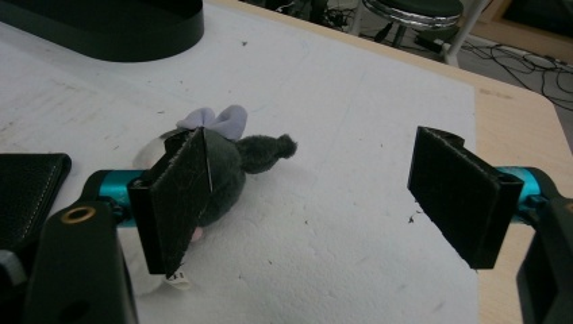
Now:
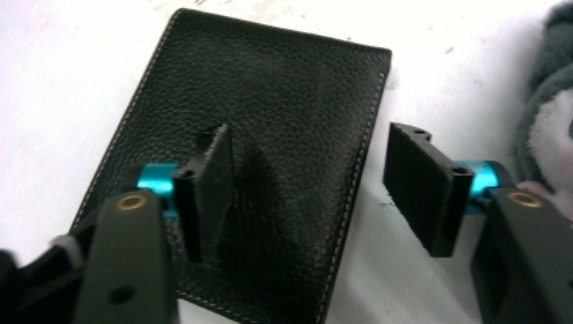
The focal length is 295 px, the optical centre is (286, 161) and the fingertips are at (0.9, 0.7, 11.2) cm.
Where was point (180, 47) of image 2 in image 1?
out of view
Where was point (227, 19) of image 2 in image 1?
out of view
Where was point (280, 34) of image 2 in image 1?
out of view
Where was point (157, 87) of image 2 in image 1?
out of view
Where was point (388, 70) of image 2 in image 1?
[66, 164]
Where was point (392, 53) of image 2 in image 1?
[69, 155]
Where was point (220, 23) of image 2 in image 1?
out of view
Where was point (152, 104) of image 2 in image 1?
out of view
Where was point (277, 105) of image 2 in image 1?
out of view
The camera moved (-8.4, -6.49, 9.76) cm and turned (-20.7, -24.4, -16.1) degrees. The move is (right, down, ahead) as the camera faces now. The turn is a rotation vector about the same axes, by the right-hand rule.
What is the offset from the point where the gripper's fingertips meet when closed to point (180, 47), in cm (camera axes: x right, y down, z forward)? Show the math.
Same point in image 1: out of view, so can't triangulate
Depth ~ 13.3 cm
Right of the camera = (x - centre x) * depth / focal length = (180 - 286) * 13.3 / 295 = -4.8 cm
Down from the camera = (y - centre y) * depth / focal length = (47 - 161) * 13.3 / 295 = -5.1 cm
Offset = (right, down, depth) - fingertips = (-4.8, -5.1, 13.3) - (0.9, 0.7, 11.2) = (-5.7, -5.8, 2.1) cm
If I closed now, would that point be between the fingertips? no
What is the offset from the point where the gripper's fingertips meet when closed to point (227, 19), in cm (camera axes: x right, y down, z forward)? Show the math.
Same point in image 1: out of view, so can't triangulate
Depth ~ 13.5 cm
Right of the camera = (x - centre x) * depth / focal length = (227 - 286) * 13.5 / 295 = -2.7 cm
Down from the camera = (y - centre y) * depth / focal length = (19 - 161) * 13.5 / 295 = -6.5 cm
Offset = (right, down, depth) - fingertips = (-2.7, -6.5, 13.5) - (0.9, 0.7, 11.2) = (-3.6, -7.2, 2.3) cm
If I closed now, would that point be between the fingertips? no
